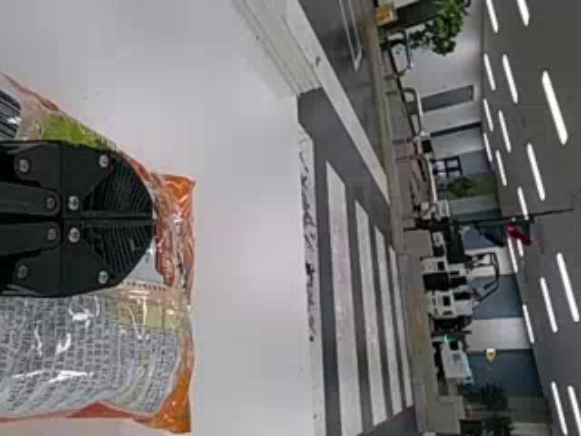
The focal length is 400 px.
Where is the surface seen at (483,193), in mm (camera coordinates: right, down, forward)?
(6451, -822, 13393)

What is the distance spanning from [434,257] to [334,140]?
5801 mm

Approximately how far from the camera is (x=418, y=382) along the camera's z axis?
5969 mm

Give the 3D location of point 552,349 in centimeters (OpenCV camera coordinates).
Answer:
(628.4, 316.3, 964.9)

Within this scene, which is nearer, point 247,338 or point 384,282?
point 247,338

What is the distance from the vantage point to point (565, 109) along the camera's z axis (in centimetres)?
582.8

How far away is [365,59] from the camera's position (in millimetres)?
6904

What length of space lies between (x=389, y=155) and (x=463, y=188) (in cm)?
776.8

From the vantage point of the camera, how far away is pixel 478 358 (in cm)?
1326.9

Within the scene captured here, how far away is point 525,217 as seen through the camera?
5846mm

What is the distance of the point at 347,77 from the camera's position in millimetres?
5117

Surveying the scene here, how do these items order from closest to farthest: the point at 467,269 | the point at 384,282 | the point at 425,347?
1. the point at 384,282
2. the point at 425,347
3. the point at 467,269

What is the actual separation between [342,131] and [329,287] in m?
1.97

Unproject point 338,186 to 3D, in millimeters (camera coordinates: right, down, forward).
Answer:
(458, -306, 3819)

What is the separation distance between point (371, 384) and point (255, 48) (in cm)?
372.0

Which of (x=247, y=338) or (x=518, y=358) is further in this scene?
(x=518, y=358)

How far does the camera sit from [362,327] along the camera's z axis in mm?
3767

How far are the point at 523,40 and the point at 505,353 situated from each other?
9.98 meters

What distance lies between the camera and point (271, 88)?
574 millimetres

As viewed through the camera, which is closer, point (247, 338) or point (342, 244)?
point (247, 338)

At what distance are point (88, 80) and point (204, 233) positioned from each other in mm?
156

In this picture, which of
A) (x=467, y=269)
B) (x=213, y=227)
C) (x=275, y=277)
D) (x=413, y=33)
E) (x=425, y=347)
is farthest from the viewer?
(x=467, y=269)

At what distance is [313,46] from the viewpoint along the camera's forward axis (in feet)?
12.52
